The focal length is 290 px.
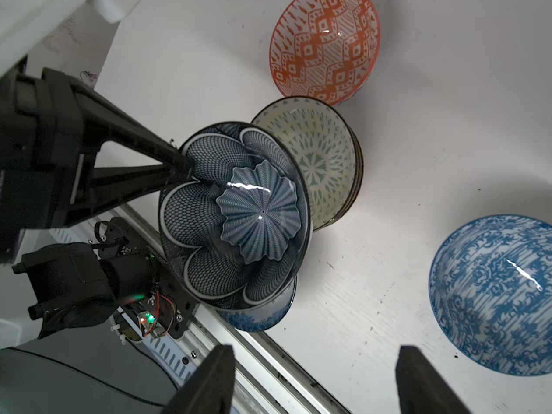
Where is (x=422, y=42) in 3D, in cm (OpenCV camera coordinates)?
(15.7, -16.4, 29.1)

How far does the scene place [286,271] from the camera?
0.197 metres

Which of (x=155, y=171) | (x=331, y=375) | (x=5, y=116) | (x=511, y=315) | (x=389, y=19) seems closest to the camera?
(x=5, y=116)

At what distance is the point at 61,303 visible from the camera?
1.069 ft

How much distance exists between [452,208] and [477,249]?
0.139 feet

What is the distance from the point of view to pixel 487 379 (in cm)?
26.8

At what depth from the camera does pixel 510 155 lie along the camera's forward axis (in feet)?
0.838

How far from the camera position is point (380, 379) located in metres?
0.314

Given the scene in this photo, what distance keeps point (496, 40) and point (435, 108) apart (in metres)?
0.079

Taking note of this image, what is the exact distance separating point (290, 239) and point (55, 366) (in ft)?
1.899

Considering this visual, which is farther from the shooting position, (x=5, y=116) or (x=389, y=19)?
(x=389, y=19)

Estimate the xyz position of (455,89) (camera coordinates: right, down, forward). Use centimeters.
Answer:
(18.3, -11.2, 27.7)

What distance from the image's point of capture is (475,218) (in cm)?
26.9

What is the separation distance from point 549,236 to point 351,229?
0.570 ft

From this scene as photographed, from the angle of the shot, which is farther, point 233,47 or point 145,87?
point 145,87

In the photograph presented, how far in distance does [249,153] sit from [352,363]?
0.252 metres

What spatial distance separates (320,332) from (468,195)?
21.4 cm

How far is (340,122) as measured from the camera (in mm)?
242

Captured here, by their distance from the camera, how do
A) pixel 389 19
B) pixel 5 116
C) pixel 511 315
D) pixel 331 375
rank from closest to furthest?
pixel 5 116, pixel 511 315, pixel 389 19, pixel 331 375

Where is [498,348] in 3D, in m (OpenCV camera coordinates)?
(0.188, 0.111, 0.233)

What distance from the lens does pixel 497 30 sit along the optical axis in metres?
0.259

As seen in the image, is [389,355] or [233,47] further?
[233,47]

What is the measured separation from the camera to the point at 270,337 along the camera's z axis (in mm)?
375
